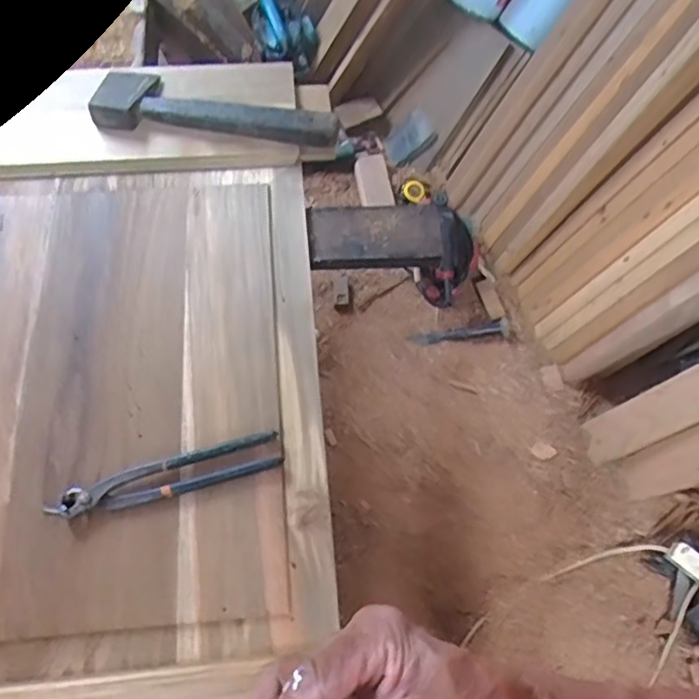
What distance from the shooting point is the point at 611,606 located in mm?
1217

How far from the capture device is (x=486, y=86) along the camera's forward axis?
1.331 metres

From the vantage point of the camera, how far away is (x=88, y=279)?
752 mm

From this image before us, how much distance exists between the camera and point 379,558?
125.6cm

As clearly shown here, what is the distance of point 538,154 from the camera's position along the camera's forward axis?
4.063ft

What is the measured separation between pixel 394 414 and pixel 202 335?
29.22 inches

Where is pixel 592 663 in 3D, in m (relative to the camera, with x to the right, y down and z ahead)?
(0.448, 0.578, 1.181)

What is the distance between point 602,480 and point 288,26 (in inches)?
48.99

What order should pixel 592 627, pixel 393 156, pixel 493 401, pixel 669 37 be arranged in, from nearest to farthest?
pixel 669 37, pixel 592 627, pixel 493 401, pixel 393 156

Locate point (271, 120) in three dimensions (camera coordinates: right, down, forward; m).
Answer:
(-0.102, -0.297, 0.836)

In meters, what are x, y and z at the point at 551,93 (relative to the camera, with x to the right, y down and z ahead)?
(0.353, -0.448, 1.123)

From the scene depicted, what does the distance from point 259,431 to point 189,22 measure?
118.7 cm

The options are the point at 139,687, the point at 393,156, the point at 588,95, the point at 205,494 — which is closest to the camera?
the point at 139,687

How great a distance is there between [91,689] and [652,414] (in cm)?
106.7

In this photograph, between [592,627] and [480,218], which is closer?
[592,627]

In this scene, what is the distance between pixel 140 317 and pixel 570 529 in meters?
0.956

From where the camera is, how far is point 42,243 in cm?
77.3

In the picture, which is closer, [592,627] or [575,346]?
[592,627]

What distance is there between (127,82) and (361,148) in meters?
0.800

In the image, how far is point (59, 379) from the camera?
2.299 feet

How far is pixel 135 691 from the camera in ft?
1.870

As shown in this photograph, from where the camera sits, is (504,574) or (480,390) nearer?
(504,574)

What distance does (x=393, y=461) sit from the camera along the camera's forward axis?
4.445 ft
